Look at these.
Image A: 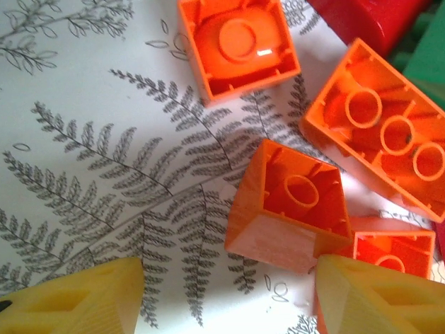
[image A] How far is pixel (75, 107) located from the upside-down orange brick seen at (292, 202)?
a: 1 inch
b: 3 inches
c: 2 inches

b

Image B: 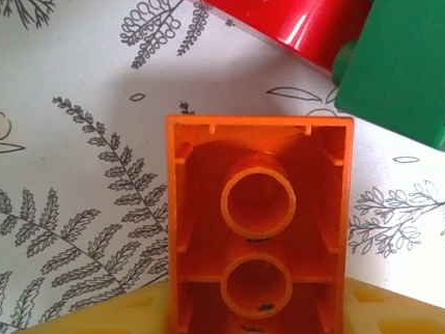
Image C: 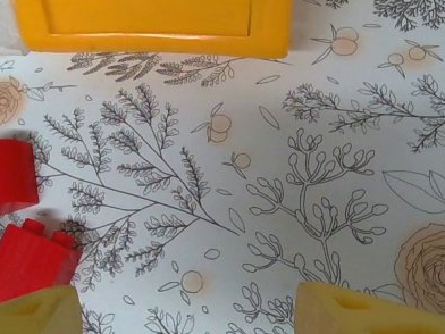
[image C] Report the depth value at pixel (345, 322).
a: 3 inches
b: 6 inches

a

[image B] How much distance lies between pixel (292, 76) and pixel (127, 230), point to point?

2 inches

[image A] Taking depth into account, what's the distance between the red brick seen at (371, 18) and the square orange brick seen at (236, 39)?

2 inches

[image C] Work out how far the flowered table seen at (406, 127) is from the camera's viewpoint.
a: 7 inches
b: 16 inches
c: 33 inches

a

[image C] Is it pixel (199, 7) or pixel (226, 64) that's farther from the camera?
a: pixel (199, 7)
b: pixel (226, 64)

b

